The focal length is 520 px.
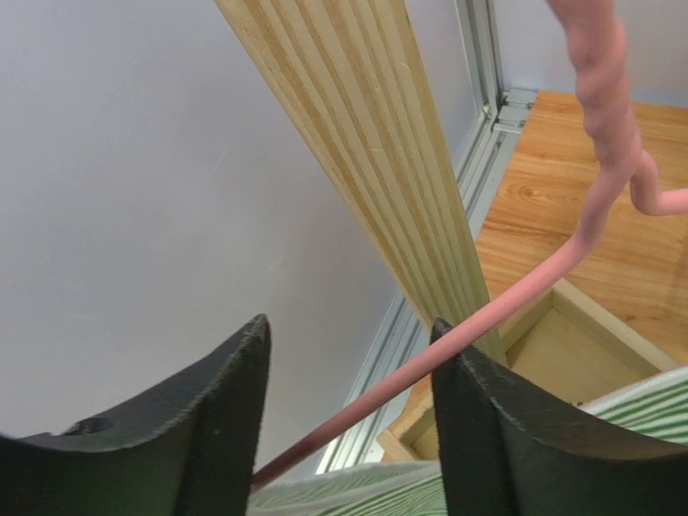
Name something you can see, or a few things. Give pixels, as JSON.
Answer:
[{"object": "pink hanger wire", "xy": [508, 302]}]

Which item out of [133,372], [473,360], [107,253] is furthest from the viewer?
[133,372]

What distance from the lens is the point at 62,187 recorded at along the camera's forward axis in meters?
0.26

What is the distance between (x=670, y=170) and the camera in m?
0.57

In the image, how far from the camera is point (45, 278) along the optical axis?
0.27m

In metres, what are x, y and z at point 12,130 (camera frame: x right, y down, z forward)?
(-0.148, -0.057, 0.234)

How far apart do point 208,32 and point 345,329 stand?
34.4cm

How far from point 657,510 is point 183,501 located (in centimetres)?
5.6

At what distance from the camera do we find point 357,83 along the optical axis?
16.4 cm

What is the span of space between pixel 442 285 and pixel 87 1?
0.745 feet

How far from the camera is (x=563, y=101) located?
65.3 cm

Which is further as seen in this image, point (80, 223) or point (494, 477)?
point (80, 223)

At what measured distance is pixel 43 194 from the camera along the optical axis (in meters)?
0.25

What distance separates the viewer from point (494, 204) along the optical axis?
62.2 cm

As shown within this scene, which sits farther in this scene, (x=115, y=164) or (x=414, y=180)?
(x=115, y=164)

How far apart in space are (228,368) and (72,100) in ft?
0.68

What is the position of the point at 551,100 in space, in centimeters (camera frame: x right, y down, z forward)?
(26.4, -20.0, 66.0)

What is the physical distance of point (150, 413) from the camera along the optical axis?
0.269ft
